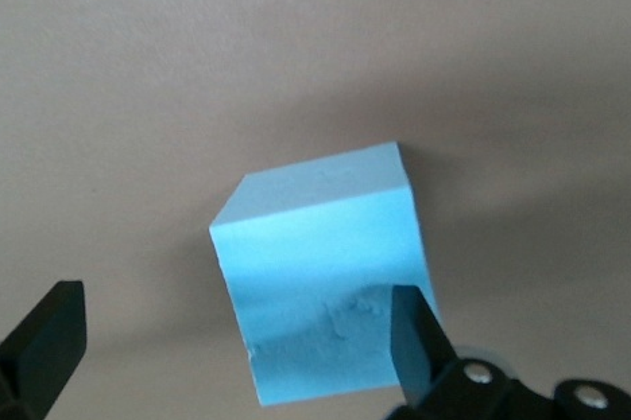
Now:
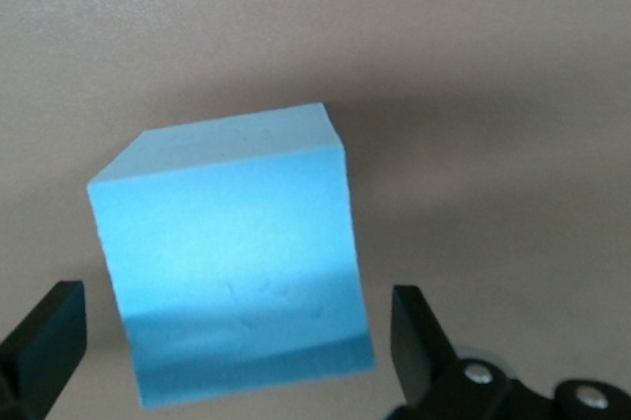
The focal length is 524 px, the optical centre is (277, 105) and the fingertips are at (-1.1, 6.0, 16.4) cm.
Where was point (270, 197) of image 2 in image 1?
[358, 232]
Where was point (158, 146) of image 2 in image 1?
[260, 189]
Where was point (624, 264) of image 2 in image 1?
out of view
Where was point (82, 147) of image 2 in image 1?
[199, 190]
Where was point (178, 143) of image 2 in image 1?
[276, 186]
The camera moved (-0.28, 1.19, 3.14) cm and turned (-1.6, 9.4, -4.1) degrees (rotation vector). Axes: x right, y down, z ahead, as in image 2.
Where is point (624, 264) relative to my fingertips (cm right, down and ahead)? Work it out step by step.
Same point in image 1: out of view, so can't triangulate
Depth by eye ≈ 18.9 cm
Right of the camera ≈ 12.7 cm
Down from the camera ≈ 5.8 cm
Offset = (right, down, depth) − fingertips = (12.7, 5.8, 18.9) − (-1.1, 6.0, 16.4) = (13.8, -0.2, 2.5) cm
Between the fingers? no
